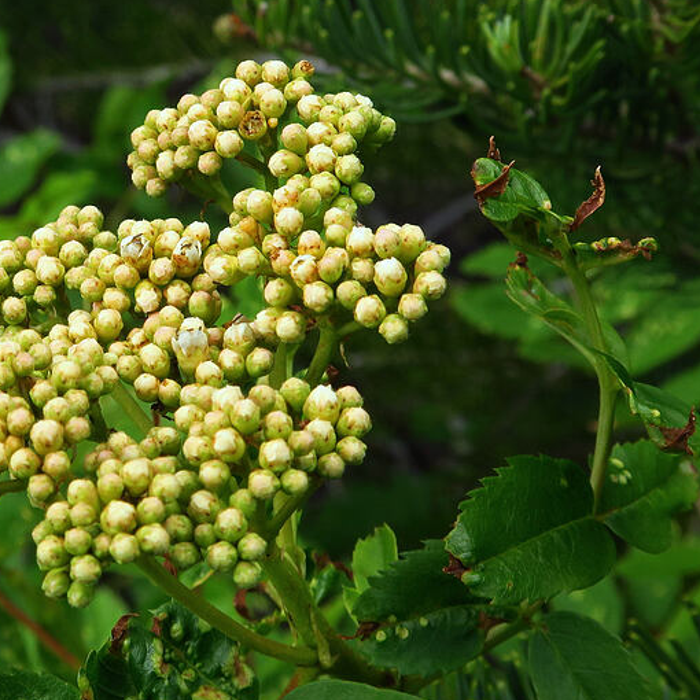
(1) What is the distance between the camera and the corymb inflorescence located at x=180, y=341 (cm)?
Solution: Its depth is about 20.5 centimeters.
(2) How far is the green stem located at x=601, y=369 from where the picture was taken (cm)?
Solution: I'd say 19.9 centimeters.
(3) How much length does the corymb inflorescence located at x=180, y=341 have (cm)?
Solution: 7.1 centimeters.
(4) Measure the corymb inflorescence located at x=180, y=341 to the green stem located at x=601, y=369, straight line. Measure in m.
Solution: Best guess: 0.053 meters.
